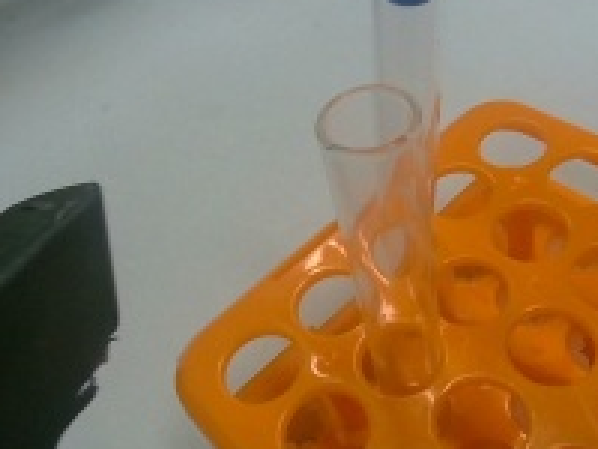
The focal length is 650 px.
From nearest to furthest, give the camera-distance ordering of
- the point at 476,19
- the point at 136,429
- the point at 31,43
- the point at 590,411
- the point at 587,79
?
the point at 590,411 < the point at 136,429 < the point at 587,79 < the point at 476,19 < the point at 31,43

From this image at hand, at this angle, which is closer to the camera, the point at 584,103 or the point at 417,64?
the point at 417,64

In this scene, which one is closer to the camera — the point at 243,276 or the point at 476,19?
the point at 243,276

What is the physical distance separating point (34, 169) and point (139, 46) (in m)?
0.094

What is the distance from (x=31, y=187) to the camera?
0.297 metres

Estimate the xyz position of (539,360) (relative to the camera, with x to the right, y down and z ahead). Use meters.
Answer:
(0.052, 0.030, 0.138)

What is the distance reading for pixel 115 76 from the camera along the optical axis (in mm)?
343

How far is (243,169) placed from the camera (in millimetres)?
269

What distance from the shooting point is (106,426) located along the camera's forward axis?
0.205 metres

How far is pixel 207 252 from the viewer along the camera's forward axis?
0.243 m

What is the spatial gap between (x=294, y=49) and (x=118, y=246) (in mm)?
131

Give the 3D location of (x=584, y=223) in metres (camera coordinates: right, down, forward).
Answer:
(0.068, 0.000, 0.150)

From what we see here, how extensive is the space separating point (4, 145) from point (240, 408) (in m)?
0.239

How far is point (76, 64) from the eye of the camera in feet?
1.183

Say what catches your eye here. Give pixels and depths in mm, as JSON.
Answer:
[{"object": "uncapped tube", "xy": [384, 231], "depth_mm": 98}]

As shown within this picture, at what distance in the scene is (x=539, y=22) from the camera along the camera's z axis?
0.284m

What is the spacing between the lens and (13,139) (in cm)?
32.7

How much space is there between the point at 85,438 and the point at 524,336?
13.9 cm
